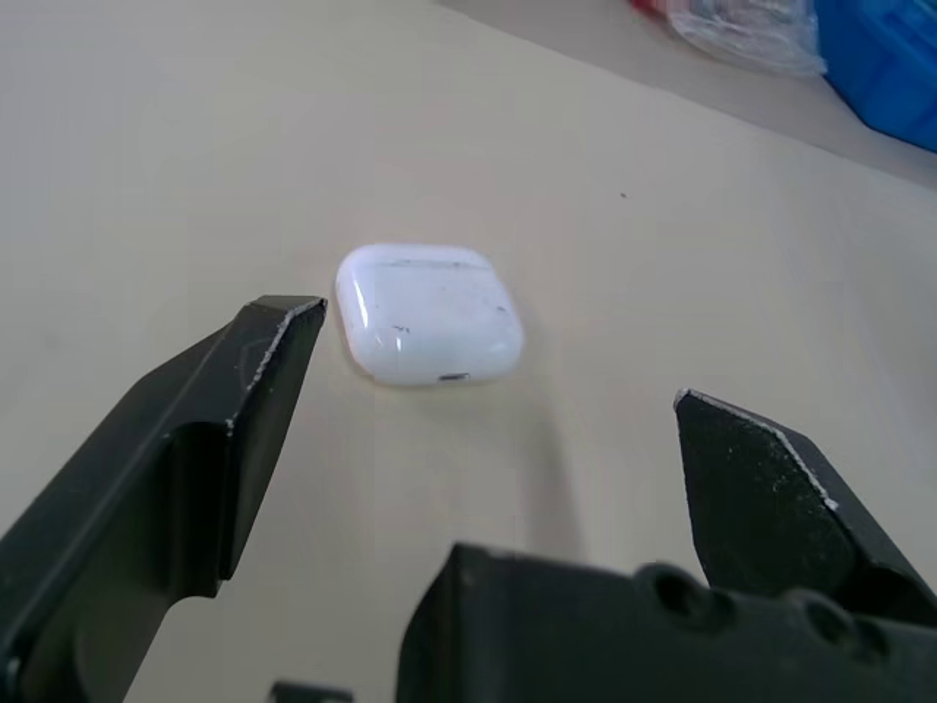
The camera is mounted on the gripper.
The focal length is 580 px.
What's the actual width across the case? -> 4.8 cm
